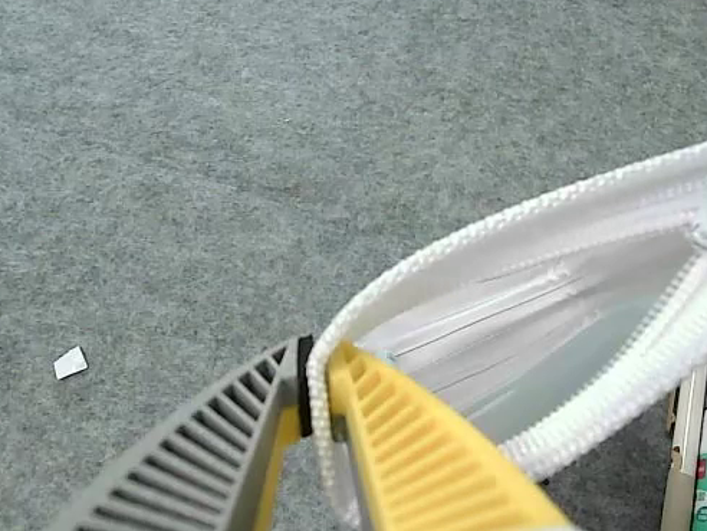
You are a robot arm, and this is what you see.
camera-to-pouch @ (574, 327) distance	0.152 m.
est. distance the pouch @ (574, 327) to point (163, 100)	0.313 m.
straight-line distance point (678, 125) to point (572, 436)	0.328 m.
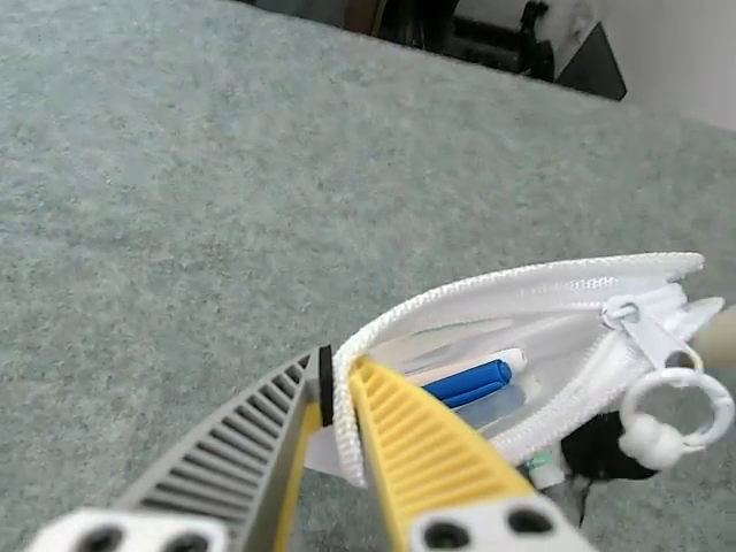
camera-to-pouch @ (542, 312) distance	0.174 m.
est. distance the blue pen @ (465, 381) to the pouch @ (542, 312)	0.035 m.
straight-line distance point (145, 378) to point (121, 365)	0.017 m.
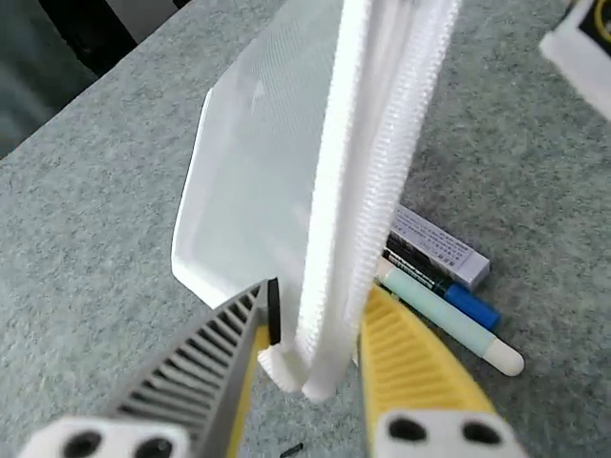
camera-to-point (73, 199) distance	0.358 m.
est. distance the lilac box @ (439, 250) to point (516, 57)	0.160 m.
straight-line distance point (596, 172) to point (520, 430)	0.140 m.
